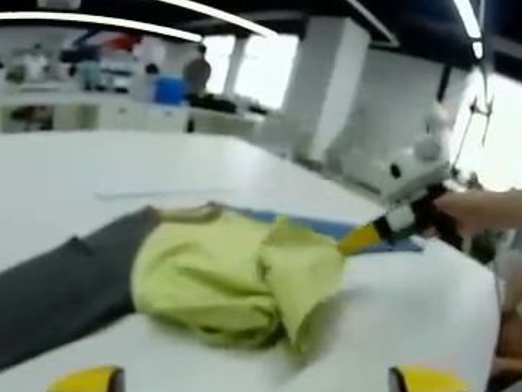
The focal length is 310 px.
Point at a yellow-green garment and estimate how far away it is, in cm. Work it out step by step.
Pixel: (231, 277)
Opposite edges: (134, 266), (333, 292)
Apparent size = √((333 - 134)² + (292 - 266)²) = 201 px
True size ≈ 21.2 cm
Depth = focal length × true size / apparent size = 310 × 21.2 / 201 = 32.7 cm
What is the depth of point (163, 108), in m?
2.271
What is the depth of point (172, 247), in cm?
36.1
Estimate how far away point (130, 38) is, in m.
4.724
